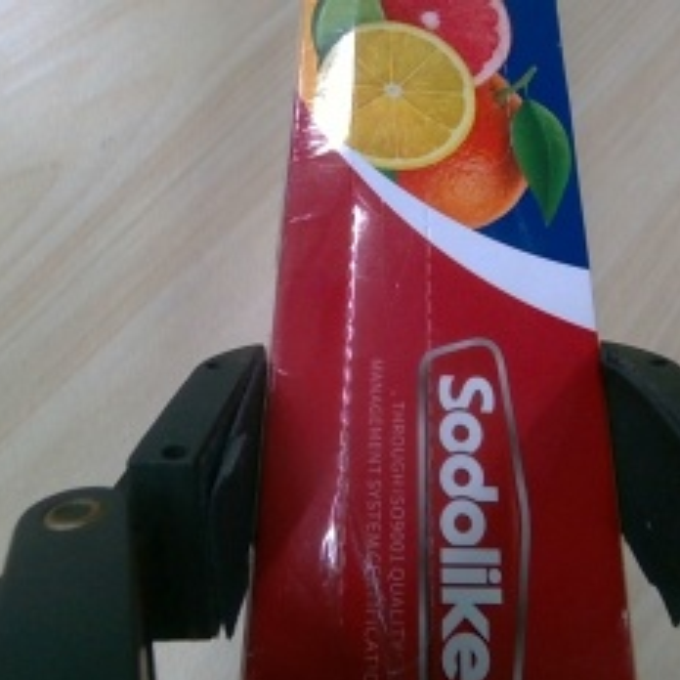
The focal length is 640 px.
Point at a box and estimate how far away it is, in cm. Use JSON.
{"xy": [441, 573], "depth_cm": 7.6}
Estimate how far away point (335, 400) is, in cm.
8.3
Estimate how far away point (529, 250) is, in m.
0.09
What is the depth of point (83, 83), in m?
0.18
